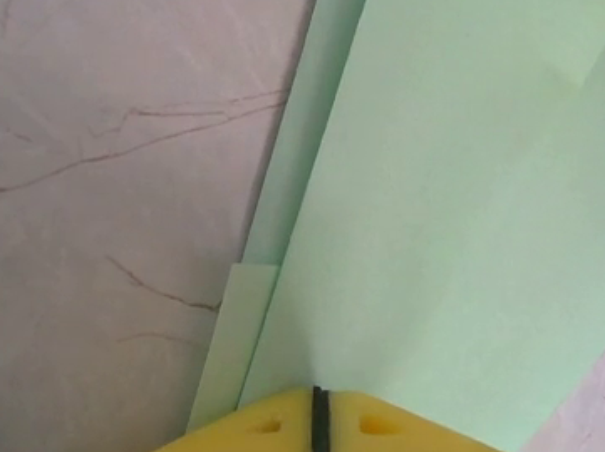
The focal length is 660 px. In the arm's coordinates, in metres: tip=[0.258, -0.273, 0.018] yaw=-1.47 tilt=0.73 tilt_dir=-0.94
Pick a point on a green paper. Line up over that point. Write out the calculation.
Green paper: pixel (461, 267)
Going straight down, the gripper lands at: (305, 420)
Offset right in the image: about 0.032 m
Offset up in the image: about 0.018 m
Image right, in the arm's axes = (cos(yaw), sin(yaw)) = (cos(-1.47), sin(-1.47)) = (0.101, -0.995)
Image up, in the arm's axes = (-sin(yaw), cos(yaw)) = (0.995, 0.101)
Move = offset right * image right + offset up * image up = 0.032 * (0.101, -0.995) + 0.018 * (0.995, 0.101) = (0.021, -0.030) m
Target = tip + move = (0.258, -0.273) + (0.021, -0.030) = (0.279, -0.303) m
Length of the move = sqrt(0.021^2 + (-0.030)^2) = 0.037 m
Lined up to begin with (within 0.02 m)? 0.037 >= 0.02, so no
